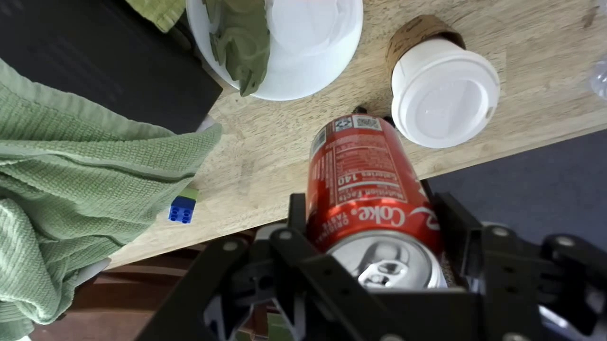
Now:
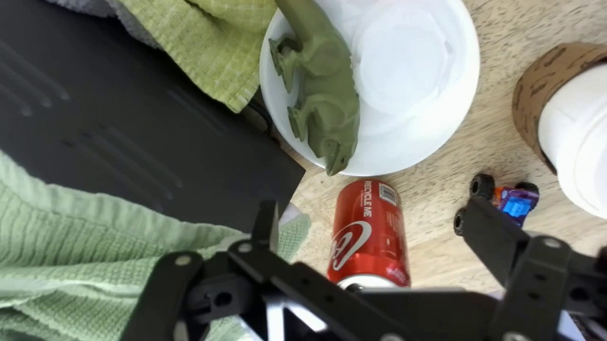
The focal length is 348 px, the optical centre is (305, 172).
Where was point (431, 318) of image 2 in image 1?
on the gripper
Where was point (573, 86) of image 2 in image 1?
[413, 51]
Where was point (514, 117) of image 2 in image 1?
[385, 66]
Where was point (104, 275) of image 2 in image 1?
[75, 149]
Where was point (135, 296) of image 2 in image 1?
[95, 166]
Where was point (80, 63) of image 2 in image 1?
out of view
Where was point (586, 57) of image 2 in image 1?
[427, 31]
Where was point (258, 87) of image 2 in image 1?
[183, 10]
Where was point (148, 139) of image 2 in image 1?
[91, 51]
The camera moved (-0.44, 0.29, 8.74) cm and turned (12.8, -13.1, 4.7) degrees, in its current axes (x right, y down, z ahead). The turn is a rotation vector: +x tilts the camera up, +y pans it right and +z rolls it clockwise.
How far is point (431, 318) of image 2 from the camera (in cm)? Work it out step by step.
In image 1: it moves with the camera, so can't triangulate
Estimated depth ≈ 8.6 cm
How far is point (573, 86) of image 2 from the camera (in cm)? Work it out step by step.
In image 1: (413, 51)
Lens distortion: small
Without the rotation = (413, 51) rotated by (-12.8, 13.1, -4.7) degrees = (492, 114)
Parallax in x = 492 - 573 = -81 px
Pixels from centre = 492 - 305 = 187 px
Depth = (focal length * move right - pixels from centre * move ahead) / parallax = (348 * (-0.44) - 187 * 8.74) / (-81) = (-153.12 - 1634.38) / (-81) = -1787.5 / (-81) = 22.1 cm
